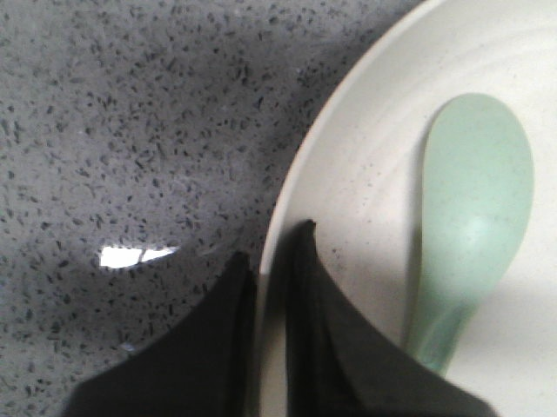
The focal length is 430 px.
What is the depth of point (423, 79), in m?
0.135
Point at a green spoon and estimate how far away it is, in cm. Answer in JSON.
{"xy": [479, 171], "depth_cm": 14.3}
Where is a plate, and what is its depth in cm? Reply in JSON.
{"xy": [352, 180], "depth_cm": 13.9}
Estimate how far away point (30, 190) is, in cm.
13.3
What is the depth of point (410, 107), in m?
0.138
